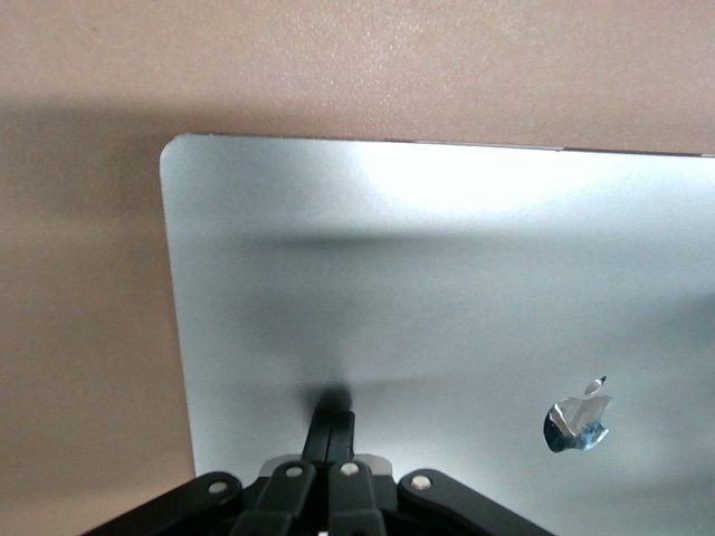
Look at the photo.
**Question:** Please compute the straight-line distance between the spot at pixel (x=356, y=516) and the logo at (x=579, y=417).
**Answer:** 140 millimeters

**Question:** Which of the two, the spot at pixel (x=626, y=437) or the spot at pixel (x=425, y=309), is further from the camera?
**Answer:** The spot at pixel (x=626, y=437)

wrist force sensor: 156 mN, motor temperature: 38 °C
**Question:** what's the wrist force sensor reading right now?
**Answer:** the wrist force sensor reads 156 mN.

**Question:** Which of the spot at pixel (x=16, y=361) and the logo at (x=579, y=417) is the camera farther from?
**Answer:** The logo at (x=579, y=417)

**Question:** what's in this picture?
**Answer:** a closed silver laptop with a shiny apple logo lies on a tan surface, with a black gripper reaching in from the bottom.

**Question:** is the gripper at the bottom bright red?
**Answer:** no, it's black

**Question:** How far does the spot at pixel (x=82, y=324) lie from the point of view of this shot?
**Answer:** 144 millimeters

